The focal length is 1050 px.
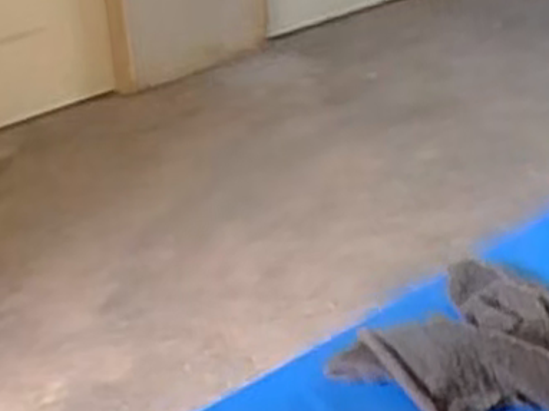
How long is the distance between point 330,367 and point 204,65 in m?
2.36

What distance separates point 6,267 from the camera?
2116 mm

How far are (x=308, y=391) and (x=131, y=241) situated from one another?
4.892 ft

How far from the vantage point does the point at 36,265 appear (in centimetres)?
206.3

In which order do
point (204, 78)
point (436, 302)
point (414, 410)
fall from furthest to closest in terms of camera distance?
point (204, 78)
point (436, 302)
point (414, 410)

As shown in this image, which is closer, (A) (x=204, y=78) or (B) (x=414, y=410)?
(B) (x=414, y=410)

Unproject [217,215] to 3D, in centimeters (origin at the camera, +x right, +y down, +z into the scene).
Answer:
(-11.2, 2.0, 205.6)

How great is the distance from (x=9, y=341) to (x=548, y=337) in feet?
4.18

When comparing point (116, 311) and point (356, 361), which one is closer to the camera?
point (356, 361)

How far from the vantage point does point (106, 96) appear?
267.9 cm

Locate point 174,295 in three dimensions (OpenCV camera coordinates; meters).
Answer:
(-0.167, 0.151, 1.752)

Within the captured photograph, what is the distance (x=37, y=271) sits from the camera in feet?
6.69

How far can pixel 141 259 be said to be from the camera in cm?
196.3

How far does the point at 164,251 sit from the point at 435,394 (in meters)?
1.47

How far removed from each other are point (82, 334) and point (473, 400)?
124.1cm

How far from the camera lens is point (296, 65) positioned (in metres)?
2.72

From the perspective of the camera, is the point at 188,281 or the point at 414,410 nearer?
the point at 414,410

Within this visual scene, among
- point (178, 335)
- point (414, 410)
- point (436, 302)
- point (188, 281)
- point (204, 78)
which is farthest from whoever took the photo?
point (204, 78)

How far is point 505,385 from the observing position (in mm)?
532

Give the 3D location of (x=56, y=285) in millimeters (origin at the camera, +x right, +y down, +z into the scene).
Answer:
(-388, 143, 1881)

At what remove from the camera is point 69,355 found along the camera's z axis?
65.55 inches

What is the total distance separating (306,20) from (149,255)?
1.20m

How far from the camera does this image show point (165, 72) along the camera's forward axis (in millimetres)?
2825
